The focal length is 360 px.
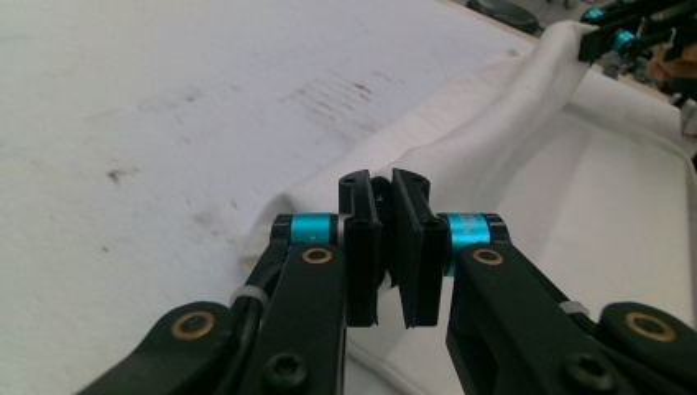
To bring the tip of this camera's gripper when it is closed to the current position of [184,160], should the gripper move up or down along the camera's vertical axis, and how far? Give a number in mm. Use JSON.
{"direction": "up", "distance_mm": 27}

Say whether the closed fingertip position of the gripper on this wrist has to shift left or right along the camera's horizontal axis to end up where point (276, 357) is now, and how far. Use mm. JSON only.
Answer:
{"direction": "left", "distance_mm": 19}

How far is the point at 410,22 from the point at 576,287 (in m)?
0.351

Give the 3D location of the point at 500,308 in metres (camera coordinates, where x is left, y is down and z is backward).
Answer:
(-0.025, 0.018, -0.058)

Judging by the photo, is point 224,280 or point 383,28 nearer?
point 224,280

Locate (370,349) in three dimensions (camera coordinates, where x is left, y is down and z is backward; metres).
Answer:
(-0.009, 0.059, -0.138)

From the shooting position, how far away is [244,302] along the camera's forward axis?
0.067 meters

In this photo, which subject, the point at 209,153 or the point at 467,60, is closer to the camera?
the point at 209,153

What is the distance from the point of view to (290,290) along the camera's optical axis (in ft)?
0.208

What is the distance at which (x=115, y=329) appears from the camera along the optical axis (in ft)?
0.407

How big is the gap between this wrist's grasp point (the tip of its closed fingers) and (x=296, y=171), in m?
0.096

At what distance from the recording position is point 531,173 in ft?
0.805

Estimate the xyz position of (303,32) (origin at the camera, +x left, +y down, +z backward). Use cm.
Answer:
(4.3, -15.5, -33.4)

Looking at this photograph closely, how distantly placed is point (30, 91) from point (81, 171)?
77 mm

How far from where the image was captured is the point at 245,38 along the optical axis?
11.80 inches

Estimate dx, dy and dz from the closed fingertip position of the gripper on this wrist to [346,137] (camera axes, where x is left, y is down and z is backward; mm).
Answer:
(11, -46, -118)

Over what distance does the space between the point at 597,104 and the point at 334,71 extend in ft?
0.912

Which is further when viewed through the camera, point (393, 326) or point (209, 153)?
point (209, 153)

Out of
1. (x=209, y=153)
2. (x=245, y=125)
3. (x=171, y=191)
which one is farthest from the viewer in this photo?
(x=245, y=125)

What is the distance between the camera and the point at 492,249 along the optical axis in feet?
0.249

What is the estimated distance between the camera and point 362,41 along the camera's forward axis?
347mm

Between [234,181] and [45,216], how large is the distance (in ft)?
0.258

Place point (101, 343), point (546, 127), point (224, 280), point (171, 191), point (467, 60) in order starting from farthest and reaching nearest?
1. point (467, 60)
2. point (546, 127)
3. point (171, 191)
4. point (224, 280)
5. point (101, 343)

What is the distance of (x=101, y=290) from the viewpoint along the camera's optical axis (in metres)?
0.132

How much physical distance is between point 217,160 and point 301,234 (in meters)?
0.123

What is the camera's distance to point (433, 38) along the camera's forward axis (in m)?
0.398

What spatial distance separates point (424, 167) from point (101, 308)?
0.148m
